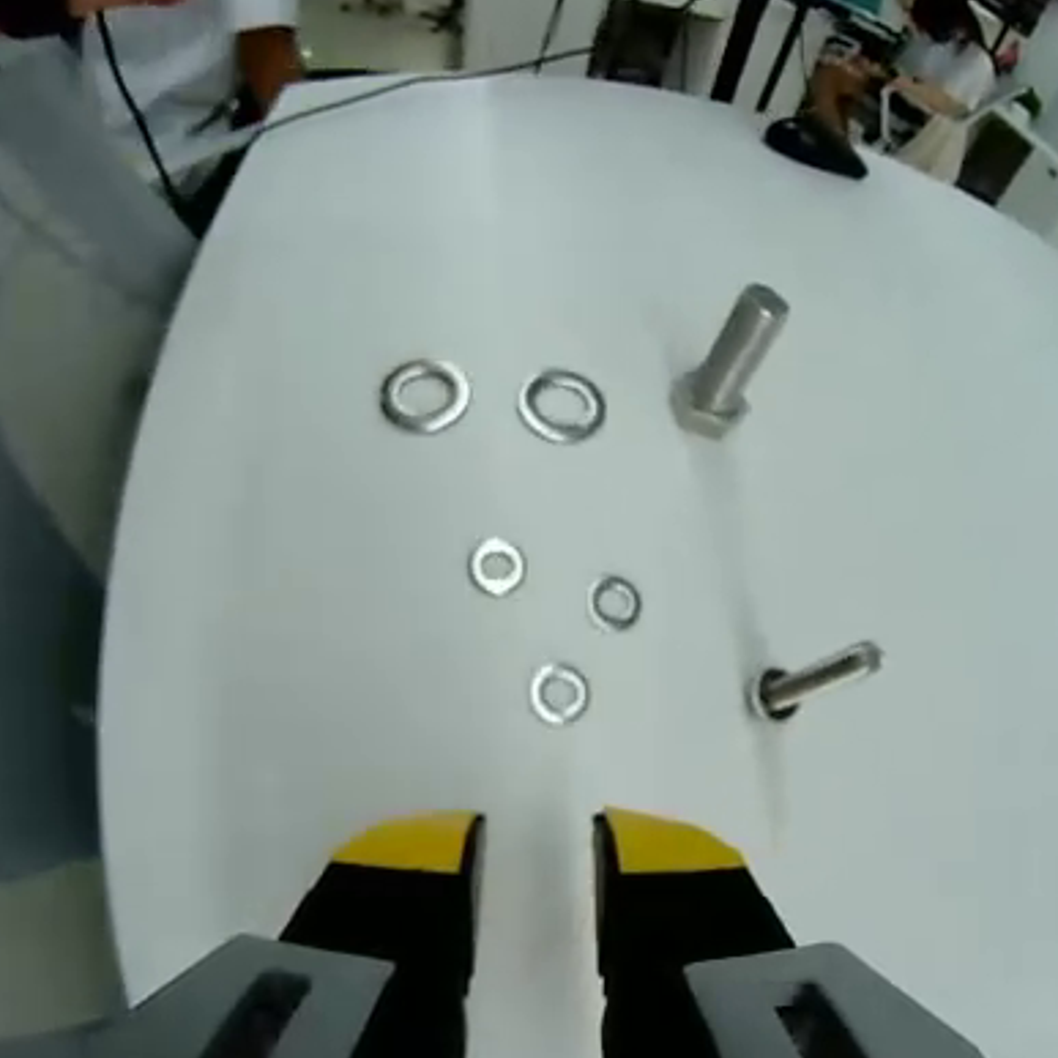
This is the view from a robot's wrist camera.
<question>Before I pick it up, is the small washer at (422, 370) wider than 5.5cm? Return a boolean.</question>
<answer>False</answer>
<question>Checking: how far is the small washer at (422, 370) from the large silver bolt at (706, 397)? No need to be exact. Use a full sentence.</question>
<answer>The segment joining the small washer at (422, 370) and the large silver bolt at (706, 397) has a length of 11cm.</answer>
